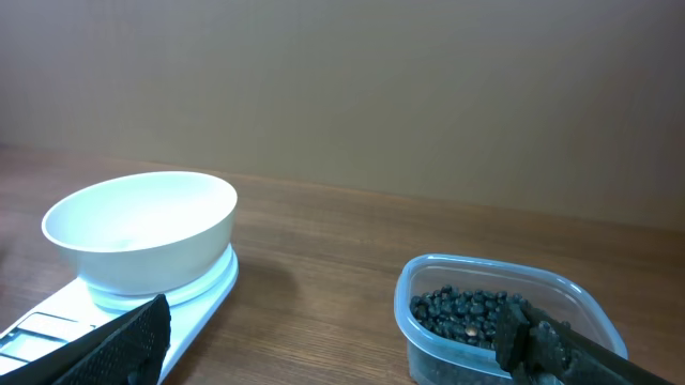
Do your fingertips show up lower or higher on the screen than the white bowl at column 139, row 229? lower
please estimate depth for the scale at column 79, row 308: 314 mm
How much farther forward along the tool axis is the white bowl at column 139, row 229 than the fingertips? 266 mm
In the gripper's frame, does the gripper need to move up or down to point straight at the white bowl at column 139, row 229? down
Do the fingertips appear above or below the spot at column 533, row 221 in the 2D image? below
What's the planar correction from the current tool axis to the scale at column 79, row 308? 238 mm left; 156 mm down
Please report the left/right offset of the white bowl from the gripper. 229 mm left
